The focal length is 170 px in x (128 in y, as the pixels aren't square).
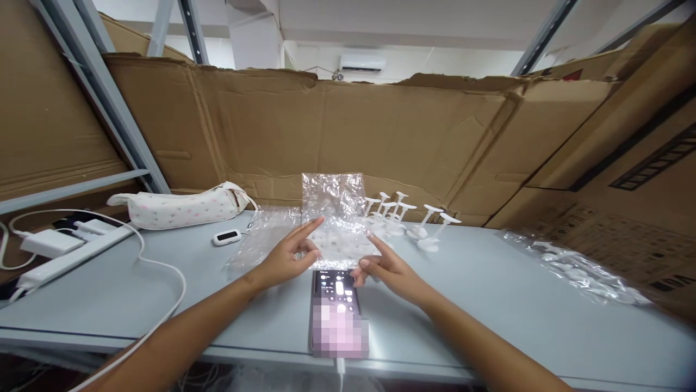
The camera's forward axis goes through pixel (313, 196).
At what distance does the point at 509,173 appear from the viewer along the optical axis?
0.457m

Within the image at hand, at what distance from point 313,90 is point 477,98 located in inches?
14.42

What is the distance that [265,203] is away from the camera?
1.863 feet

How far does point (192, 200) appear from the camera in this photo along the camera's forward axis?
418 millimetres

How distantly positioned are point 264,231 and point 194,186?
33.1 cm

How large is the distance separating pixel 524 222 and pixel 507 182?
215mm

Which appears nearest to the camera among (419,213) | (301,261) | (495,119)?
(301,261)

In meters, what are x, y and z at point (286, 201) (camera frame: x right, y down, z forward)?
(-0.087, 0.023, 0.558)

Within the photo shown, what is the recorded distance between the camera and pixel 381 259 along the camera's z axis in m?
0.288

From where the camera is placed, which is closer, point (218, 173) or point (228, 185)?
point (228, 185)

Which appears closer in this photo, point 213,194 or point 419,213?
point 213,194

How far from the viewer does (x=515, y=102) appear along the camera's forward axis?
0.368 m

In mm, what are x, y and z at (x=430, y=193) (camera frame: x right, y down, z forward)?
(357, -13, 524)

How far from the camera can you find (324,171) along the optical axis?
511 mm

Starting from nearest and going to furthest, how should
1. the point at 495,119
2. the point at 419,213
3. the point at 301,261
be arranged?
the point at 301,261, the point at 495,119, the point at 419,213

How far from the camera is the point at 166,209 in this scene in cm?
40.7

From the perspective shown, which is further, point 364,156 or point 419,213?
point 419,213

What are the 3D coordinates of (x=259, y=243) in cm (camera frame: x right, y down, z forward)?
(-12.7, 14.9, 40.8)

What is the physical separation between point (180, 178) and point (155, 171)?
0.212 ft

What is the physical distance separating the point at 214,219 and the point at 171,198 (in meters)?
0.129

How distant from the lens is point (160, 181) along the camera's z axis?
514 mm

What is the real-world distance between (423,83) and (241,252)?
0.622 metres

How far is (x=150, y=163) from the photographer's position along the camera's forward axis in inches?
18.62
